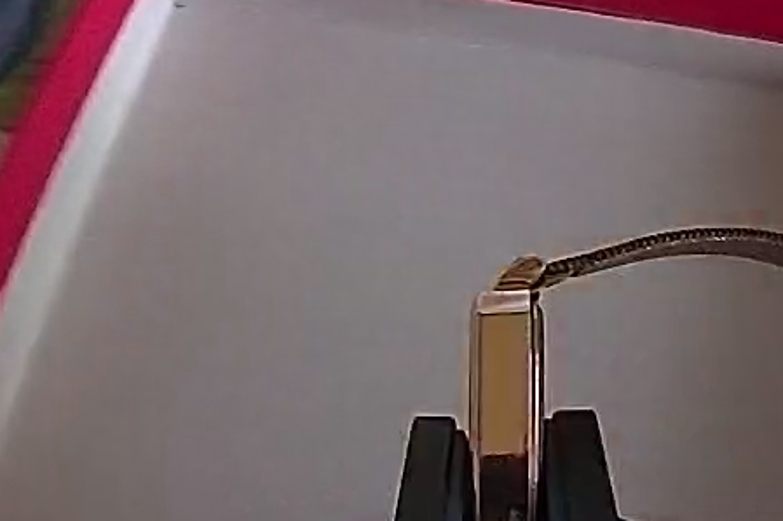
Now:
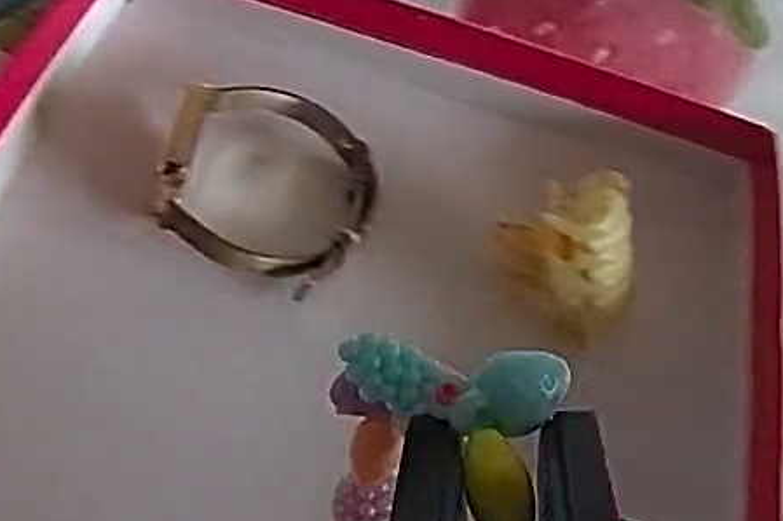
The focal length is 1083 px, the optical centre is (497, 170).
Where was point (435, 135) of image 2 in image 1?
[638, 138]
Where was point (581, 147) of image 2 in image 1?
out of view
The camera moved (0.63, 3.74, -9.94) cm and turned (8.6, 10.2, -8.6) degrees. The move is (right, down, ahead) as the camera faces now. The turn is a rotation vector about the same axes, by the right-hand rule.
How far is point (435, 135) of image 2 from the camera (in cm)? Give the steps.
Match in image 1: (638, 138)
Lens distortion: small
Without the rotation = (638, 138) rotated by (-8.6, -10.2, 8.6) degrees = (436, 308)
Shift in y = 308 - 135 = 173 px
Pixels from centre = 308 - 170 = 138 px
Depth = (focal length × move down - pixels from centre × move ahead) / shift = (1083 × 3.74 - 138 × (-9.94)) / 173 = (4050.42 - (-1371.72)) / 173 = 5422.14 / 173 = 31.3 cm
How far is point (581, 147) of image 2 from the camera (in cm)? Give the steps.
Match in image 1: out of view, so can't triangulate
Depth ≈ 32.6 cm
